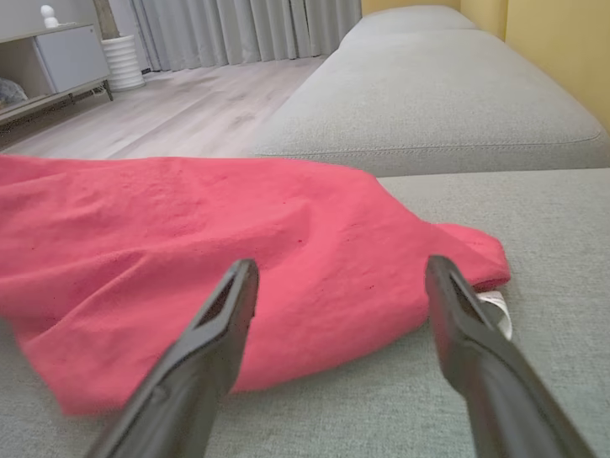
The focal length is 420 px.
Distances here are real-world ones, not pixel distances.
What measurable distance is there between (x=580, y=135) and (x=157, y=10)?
3949 mm

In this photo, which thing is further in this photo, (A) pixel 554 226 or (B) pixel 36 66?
(B) pixel 36 66

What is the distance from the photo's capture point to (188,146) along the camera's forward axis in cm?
185.3

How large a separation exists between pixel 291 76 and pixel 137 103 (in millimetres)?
1041

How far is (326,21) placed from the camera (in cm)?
344.6

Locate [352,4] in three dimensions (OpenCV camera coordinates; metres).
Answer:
(0.381, -1.809, 3.344)

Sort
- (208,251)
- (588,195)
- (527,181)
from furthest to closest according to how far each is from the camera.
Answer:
(527,181)
(588,195)
(208,251)

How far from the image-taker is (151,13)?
3.701 m

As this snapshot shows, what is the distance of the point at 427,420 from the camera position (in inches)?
6.67

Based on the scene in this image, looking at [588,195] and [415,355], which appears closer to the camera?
[415,355]

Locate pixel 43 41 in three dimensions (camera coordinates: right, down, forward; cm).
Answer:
(-148.8, -106.7, 245.3)

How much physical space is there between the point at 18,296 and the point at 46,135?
2573mm

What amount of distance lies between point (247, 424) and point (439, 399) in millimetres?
85

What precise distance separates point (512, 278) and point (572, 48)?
758 mm

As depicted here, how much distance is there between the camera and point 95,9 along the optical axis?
312.3cm

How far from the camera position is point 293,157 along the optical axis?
0.625m

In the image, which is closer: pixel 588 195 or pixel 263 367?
pixel 263 367

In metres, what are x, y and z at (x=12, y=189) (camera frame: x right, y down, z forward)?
(-0.183, -0.025, 0.271)

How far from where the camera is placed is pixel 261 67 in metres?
3.429

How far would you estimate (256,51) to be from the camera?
3683 millimetres

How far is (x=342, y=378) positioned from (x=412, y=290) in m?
0.055

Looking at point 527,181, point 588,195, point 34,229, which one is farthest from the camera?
point 527,181

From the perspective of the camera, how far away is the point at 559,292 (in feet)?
0.721
